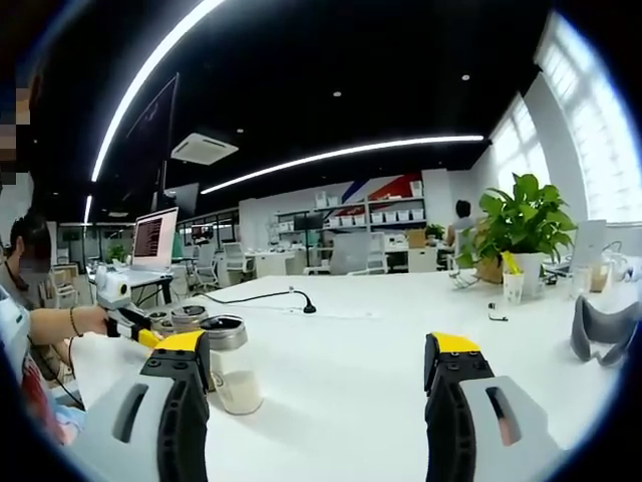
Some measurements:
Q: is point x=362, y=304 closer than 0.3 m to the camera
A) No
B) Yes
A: A
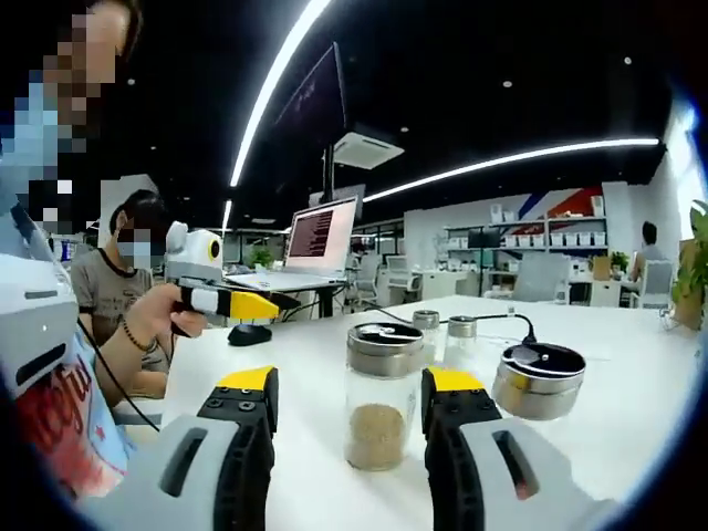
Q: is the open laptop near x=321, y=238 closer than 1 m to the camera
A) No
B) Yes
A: B
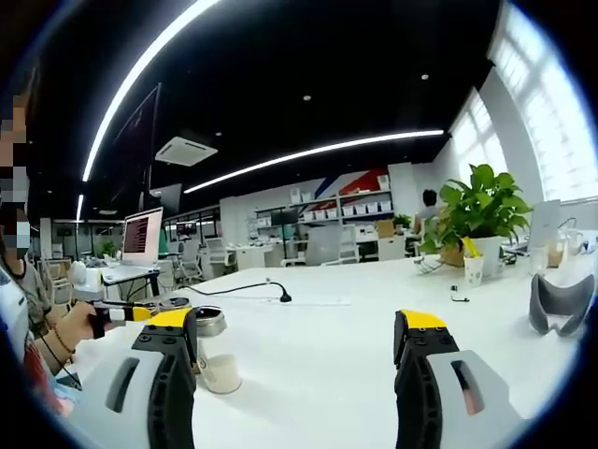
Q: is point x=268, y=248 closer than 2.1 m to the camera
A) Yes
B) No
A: B
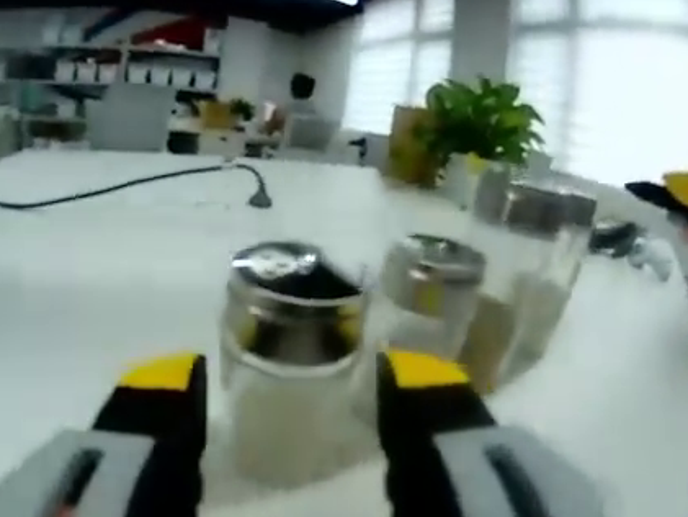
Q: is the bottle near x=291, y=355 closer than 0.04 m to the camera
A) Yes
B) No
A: B
